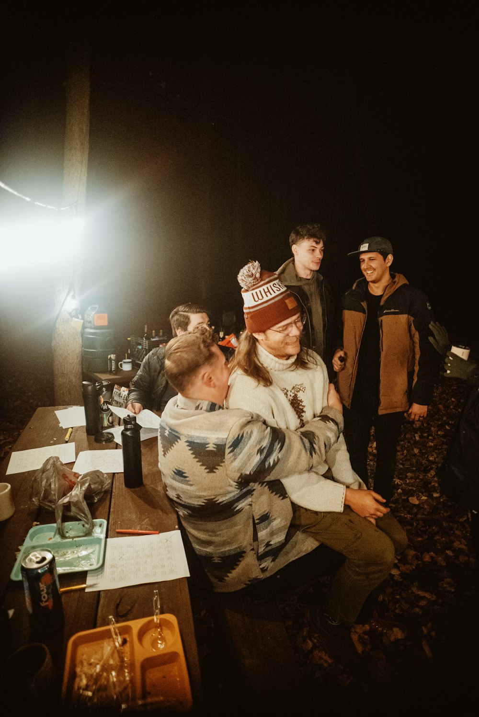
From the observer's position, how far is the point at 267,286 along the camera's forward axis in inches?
89.1

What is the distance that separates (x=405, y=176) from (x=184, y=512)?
14502mm

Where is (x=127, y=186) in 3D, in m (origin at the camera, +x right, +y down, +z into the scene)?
(-1.91, -2.94, 6.25)

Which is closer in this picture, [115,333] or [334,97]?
[115,333]

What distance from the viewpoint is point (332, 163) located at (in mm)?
9539

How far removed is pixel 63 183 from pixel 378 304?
4140 millimetres

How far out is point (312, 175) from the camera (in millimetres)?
9133

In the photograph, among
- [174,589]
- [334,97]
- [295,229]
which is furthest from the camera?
[334,97]

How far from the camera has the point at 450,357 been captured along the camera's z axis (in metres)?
2.88

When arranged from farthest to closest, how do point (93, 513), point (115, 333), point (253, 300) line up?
point (115, 333), point (253, 300), point (93, 513)

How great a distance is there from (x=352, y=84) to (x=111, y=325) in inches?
340

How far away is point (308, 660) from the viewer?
225cm

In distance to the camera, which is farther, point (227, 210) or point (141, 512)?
point (227, 210)

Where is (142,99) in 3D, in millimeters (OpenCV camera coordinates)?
(-1606, -4304, 6086)

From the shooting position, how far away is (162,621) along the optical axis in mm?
1249

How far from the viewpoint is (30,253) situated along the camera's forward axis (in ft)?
18.3

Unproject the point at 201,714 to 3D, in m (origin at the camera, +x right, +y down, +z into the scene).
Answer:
(-0.11, 0.99, 1.01)

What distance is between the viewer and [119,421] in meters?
3.06

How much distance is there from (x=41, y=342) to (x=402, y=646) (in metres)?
9.27

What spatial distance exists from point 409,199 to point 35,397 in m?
14.1

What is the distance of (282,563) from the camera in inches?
77.5

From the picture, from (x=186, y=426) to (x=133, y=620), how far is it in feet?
2.34

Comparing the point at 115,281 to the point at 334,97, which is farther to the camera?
the point at 334,97
